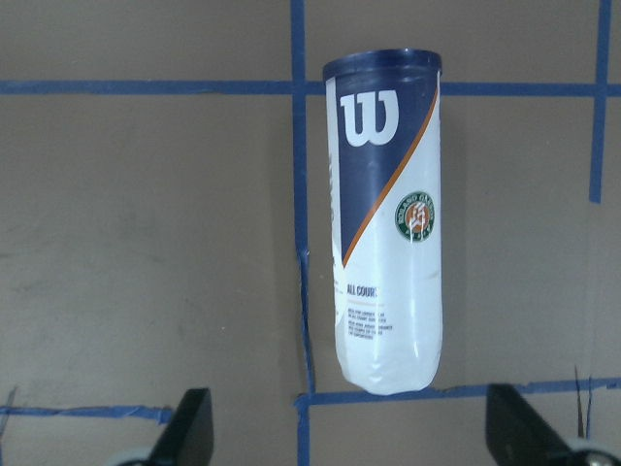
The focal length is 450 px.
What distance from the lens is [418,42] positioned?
338 millimetres

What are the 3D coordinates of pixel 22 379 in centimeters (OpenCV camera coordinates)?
(-22.1, 11.1, 34.2)

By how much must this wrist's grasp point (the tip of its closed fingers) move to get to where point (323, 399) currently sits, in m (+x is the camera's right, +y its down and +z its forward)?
(-0.003, 0.076, 0.202)

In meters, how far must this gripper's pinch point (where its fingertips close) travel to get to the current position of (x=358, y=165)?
0.153

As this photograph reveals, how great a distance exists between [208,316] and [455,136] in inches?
9.27

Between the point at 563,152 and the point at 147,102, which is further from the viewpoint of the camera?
the point at 563,152

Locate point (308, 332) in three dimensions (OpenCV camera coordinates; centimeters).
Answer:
(-0.4, 7.8, 35.5)

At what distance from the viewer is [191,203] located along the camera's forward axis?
1.105 feet

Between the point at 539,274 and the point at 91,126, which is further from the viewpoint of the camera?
the point at 539,274

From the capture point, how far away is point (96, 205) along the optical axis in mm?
332

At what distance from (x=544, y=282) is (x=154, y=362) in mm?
316

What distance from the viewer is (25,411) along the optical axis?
1.130 ft

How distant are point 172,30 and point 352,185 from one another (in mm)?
176

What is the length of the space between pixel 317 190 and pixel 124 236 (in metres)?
0.148

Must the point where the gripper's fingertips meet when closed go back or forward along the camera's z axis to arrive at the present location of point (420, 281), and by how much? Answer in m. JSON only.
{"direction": "forward", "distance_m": 0.123}

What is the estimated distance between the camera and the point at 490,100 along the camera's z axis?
13.62 inches

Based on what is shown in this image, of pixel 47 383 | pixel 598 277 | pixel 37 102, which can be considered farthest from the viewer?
pixel 598 277

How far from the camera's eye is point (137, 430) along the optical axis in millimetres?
353

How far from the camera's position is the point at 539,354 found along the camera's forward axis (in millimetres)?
371

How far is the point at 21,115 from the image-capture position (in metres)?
0.321

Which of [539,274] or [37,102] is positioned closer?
[37,102]

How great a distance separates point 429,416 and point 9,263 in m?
0.346

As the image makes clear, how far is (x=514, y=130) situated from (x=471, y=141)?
0.036m

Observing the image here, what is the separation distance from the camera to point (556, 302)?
36.7cm

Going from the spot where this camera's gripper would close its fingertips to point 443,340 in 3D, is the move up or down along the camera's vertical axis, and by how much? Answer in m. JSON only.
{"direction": "down", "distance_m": 0.029}

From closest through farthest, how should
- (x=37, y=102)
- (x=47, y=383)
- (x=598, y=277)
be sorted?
(x=37, y=102)
(x=47, y=383)
(x=598, y=277)

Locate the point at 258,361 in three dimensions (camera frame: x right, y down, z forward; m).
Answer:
(-0.042, 0.101, 0.354)
